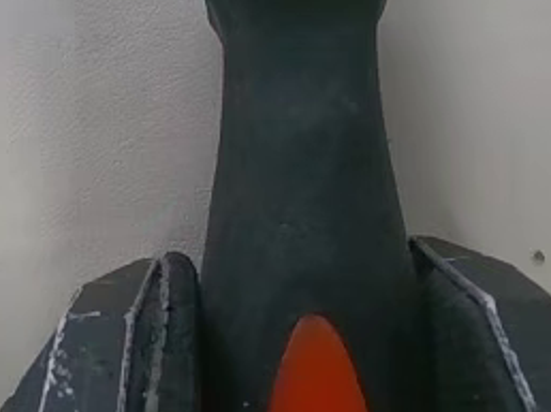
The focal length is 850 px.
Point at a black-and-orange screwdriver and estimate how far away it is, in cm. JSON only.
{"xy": [308, 366], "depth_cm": 7.7}
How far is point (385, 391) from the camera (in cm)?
7.7
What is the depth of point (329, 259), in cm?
7.9
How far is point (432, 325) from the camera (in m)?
0.082
